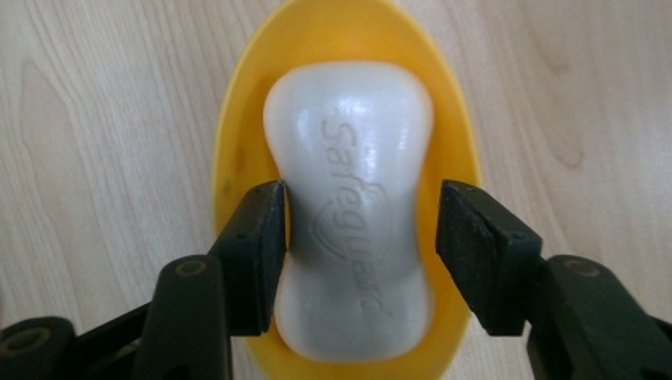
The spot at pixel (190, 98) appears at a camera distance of fifteen centimetres.
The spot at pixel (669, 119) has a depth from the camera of fifteen centimetres.
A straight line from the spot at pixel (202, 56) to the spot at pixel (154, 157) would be five centimetres long.
